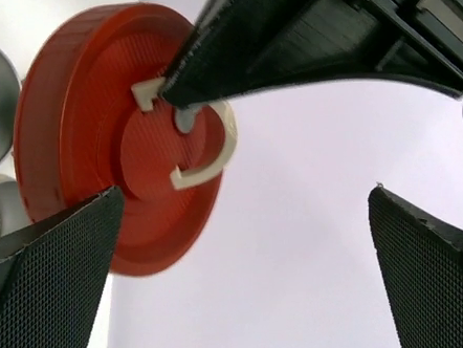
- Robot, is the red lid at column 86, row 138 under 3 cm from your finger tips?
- No
